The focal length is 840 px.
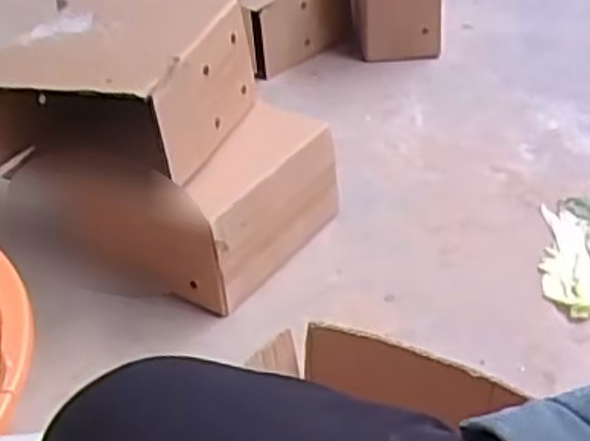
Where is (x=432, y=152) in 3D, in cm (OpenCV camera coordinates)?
(22.7, -11.2, 137.8)

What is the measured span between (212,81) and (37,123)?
0.215 meters

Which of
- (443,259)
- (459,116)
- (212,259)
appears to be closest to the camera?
(212,259)

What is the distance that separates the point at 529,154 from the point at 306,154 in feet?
1.485

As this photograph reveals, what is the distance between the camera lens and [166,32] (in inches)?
43.82

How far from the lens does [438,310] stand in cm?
106.0

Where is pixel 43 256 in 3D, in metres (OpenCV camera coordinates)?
(-0.363, 0.051, 1.255)

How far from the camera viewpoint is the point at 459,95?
5.054ft

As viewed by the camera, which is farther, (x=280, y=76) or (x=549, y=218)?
(x=280, y=76)

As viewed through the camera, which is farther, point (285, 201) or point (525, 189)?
point (525, 189)

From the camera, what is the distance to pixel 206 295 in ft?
3.547

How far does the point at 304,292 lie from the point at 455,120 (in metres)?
0.541

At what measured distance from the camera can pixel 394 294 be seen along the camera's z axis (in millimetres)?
1089

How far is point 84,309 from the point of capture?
3.585 feet

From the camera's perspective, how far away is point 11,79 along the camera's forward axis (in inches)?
41.93

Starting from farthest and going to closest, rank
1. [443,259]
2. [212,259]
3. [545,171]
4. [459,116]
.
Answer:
1. [459,116]
2. [545,171]
3. [443,259]
4. [212,259]

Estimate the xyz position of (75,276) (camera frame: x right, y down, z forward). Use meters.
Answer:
(-0.312, 0.078, 1.232)

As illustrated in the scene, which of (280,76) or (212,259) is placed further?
(280,76)

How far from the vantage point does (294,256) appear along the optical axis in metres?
1.120

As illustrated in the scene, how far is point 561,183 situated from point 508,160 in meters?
0.103

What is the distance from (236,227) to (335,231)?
18.8 centimetres

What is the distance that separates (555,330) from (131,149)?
0.569 meters

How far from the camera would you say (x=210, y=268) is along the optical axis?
1049mm
